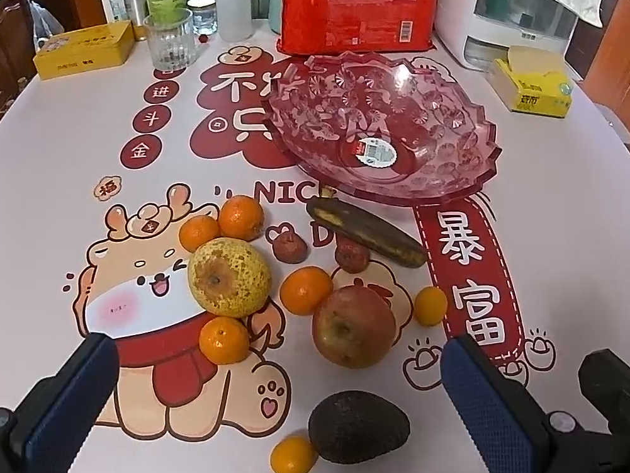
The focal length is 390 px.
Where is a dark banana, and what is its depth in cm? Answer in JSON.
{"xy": [366, 234], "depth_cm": 33.3}
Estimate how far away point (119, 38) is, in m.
0.578
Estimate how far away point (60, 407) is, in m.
0.073
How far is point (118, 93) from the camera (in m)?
0.548
